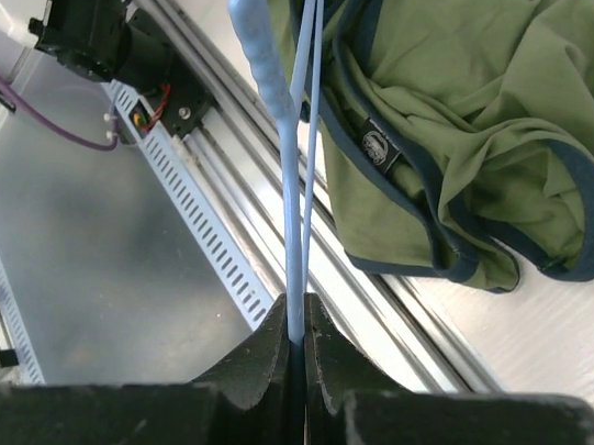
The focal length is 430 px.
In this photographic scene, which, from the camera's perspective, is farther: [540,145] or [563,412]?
[540,145]

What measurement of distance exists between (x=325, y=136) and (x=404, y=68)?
0.086 metres

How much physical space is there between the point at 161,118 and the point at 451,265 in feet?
1.252

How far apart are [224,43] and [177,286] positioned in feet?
0.917

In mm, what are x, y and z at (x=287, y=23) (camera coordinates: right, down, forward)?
(-8, -157, 344)

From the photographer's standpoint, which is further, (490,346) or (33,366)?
(33,366)

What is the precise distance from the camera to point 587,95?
23.2 centimetres

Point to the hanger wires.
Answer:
(278, 102)

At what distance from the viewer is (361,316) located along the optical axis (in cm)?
37.1

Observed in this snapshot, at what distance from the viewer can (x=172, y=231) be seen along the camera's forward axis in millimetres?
504

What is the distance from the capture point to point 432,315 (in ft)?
1.118

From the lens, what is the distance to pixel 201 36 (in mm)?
515

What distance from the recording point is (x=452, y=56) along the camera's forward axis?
282 mm

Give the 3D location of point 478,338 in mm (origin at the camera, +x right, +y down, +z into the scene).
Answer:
(138, 89, 319)

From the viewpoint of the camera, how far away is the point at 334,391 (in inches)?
2.58

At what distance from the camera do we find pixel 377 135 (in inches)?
13.08

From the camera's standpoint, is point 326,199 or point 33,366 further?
point 33,366

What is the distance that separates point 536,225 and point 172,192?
1.245 feet
